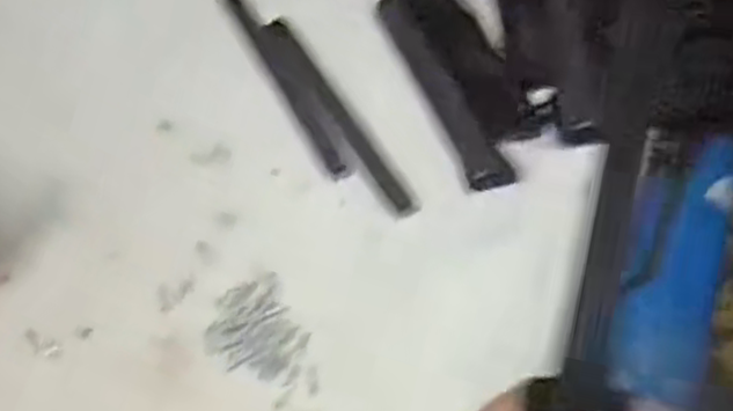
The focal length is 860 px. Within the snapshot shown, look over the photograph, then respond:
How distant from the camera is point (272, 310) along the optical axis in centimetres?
38.3

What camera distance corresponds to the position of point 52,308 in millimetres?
379

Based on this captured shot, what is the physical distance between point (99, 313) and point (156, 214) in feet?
0.190

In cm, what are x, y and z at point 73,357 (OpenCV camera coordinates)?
(-12.3, 6.4, 36.2)

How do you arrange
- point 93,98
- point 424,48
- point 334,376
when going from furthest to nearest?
point 424,48 > point 93,98 > point 334,376

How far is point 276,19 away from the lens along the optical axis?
1.680 ft

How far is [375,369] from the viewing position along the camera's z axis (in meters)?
0.369

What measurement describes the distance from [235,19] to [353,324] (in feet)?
0.709

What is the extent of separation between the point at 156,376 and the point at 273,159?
0.429ft

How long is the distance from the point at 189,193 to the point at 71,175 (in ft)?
0.194

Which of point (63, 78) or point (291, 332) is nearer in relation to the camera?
point (291, 332)

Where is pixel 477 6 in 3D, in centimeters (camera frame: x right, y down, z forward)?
(6.6, -11.8, 51.3)

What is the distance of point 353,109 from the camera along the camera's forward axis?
476mm

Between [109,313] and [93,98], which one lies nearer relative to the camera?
[109,313]

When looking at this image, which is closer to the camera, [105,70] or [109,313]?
[109,313]

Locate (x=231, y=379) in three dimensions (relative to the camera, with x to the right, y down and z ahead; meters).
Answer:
(-0.057, 0.073, 0.360)

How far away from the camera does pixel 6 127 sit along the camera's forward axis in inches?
16.99

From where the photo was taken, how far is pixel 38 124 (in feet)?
1.431

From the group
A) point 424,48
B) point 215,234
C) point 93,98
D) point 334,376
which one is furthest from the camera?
point 424,48

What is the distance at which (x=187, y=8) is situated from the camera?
50.6 cm

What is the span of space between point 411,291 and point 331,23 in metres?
0.193

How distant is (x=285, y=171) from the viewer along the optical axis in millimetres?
432

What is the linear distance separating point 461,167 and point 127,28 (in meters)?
0.205
